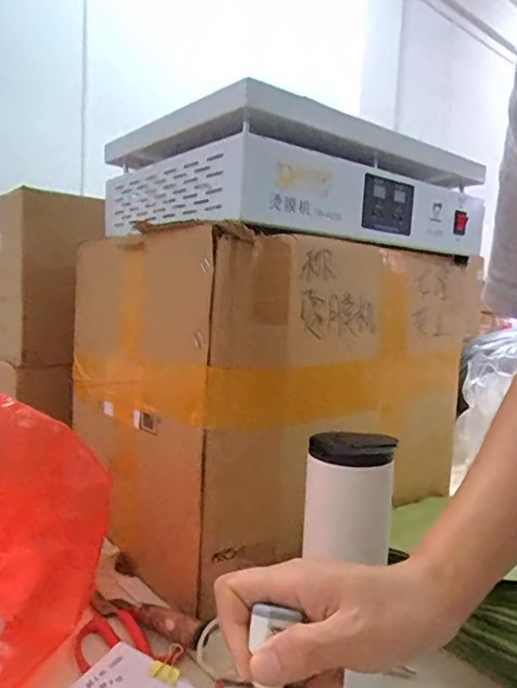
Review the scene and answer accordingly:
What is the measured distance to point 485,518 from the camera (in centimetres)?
30.5

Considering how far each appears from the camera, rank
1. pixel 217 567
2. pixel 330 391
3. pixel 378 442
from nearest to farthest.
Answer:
pixel 378 442, pixel 217 567, pixel 330 391

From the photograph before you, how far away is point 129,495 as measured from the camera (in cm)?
55.5

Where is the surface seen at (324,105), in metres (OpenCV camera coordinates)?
(0.069, -0.252, 0.563)

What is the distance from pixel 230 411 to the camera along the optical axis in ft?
1.686

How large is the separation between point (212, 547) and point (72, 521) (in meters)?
0.147

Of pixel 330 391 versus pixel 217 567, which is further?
pixel 330 391

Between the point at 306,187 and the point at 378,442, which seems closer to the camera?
the point at 378,442

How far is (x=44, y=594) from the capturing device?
0.521m

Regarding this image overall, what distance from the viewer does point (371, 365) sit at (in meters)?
0.601

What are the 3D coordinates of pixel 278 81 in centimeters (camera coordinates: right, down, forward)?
(1.9, -24.9, 50.4)

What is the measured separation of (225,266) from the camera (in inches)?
19.33

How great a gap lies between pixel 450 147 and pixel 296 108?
0.892ft

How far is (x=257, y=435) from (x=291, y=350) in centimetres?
9.2

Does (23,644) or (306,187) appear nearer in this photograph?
(23,644)

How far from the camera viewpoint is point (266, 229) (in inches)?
19.37

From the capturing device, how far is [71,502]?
53.8 centimetres

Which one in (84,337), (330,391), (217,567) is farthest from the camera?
(84,337)

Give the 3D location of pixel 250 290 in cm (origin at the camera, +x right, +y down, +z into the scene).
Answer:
(-0.8, -5.0, 49.8)

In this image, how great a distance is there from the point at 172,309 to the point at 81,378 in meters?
0.240

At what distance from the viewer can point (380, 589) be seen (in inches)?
10.25

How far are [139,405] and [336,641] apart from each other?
15.44 inches

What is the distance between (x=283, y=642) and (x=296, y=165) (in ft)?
1.374
